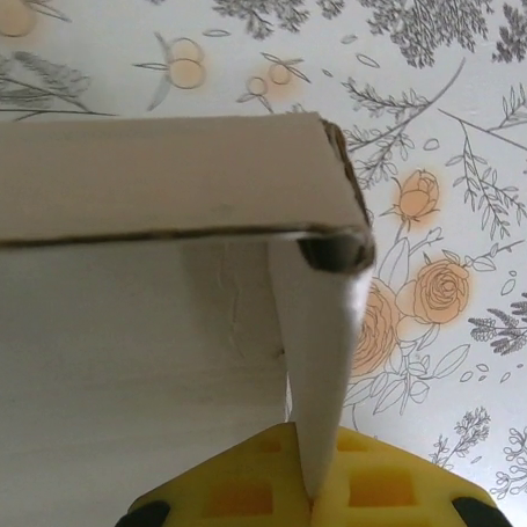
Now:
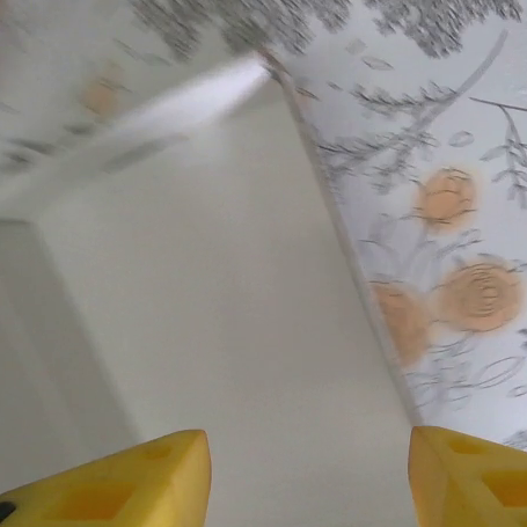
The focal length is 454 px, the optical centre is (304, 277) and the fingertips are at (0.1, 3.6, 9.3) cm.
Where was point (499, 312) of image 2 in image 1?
[454, 304]
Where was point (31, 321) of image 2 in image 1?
out of view
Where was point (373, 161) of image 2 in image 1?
[359, 155]
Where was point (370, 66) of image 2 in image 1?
[361, 62]
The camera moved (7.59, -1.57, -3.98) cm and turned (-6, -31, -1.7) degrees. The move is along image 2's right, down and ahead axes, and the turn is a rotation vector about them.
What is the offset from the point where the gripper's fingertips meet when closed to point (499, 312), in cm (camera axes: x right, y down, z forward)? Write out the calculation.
Match in image 1: (454, 304)
Lens distortion: small
Without the rotation = (454, 304) rotated by (6, 31, 1.7) degrees = (830, 268)
Parallax in x = 830 - 499 = 331 px
Pixels from centre = 830 - 304 = 526 px
Depth = (focal length · move right - pixels from centre · move ahead) / parallax = (454 · 7.59 - 526 · (-3.98)) / 331 = (3445.86 - (-2093.48)) / 331 = 5539.34 / 331 = 16.7 cm
Right of the camera = (x - centre x) · depth / focal length = (499 - 304) · 16.7 / 454 = 7.2 cm
Down from the camera = (y - centre y) · depth / focal length = (312 - 277) · 16.7 / 454 = 1.3 cm
Offset = (right, down, depth) - fingertips = (7.2, 1.3, 16.7) - (0.1, 3.6, 9.3) = (7.1, -2.3, 7.4) cm
Would the fingertips close on that exact spot? no
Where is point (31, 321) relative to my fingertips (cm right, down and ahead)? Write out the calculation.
Match in image 1: out of view, so can't triangulate
Depth ≈ 20.9 cm
Right of the camera = (x - centre x) · depth / focal length = (31 - 304) · 20.9 / 454 = -12.6 cm
Down from the camera = (y - centre y) · depth / focal length = (321 - 277) · 20.9 / 454 = 2.0 cm
Offset = (right, down, depth) - fingertips = (-12.6, 2.0, 20.9) - (0.1, 3.6, 9.3) = (-12.7, -1.6, 11.6) cm
Would the fingertips close on that exact spot? no
